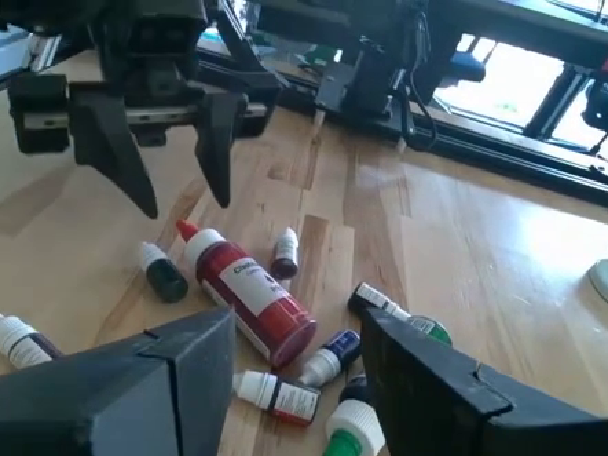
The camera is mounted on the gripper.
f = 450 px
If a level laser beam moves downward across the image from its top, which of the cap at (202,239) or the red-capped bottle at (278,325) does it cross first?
the cap
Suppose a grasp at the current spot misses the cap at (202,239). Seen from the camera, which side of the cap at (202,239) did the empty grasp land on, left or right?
right
